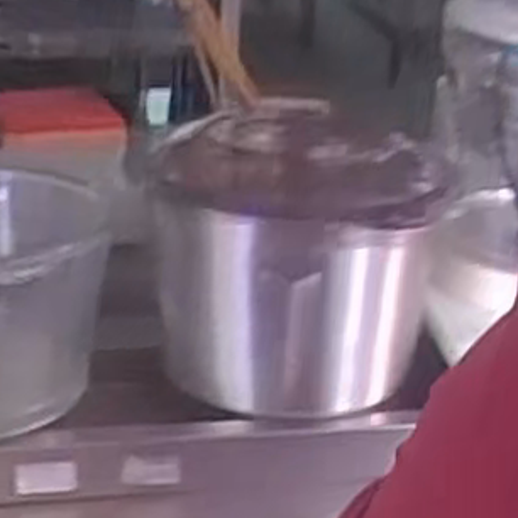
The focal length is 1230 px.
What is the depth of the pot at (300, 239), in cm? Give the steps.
Edges: (300, 98), (300, 418)
Real span ≈ 18.5 cm
Span in pixels = 418 − 98 = 320 px
Distance = focal length × real span / span in pixels = 1230 × 18.5 / 320 = 71.1 cm
